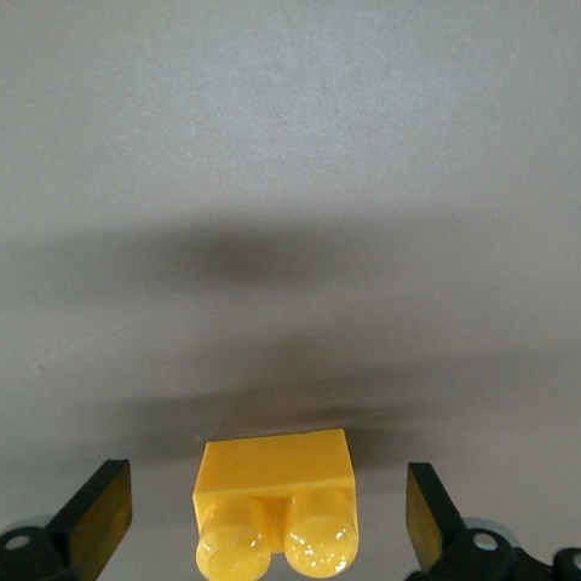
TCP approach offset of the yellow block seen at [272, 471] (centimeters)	2.0
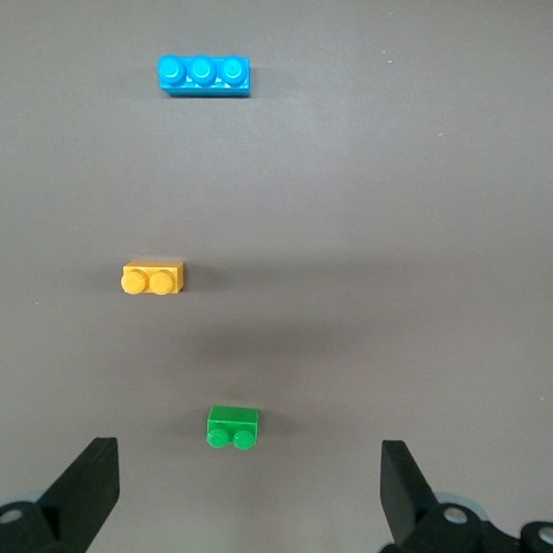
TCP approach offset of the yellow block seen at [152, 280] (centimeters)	34.0
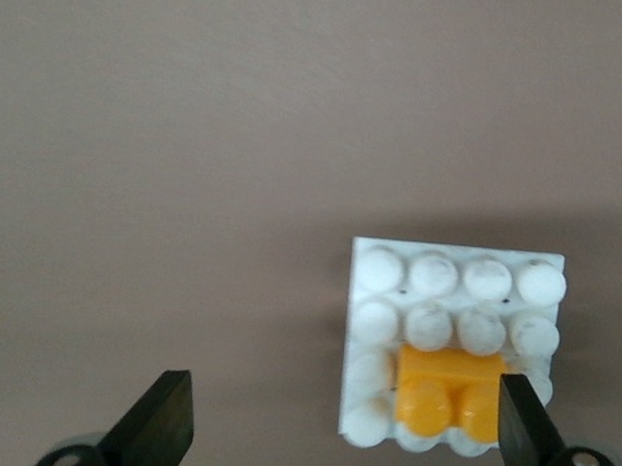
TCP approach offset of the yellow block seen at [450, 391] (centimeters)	11.7
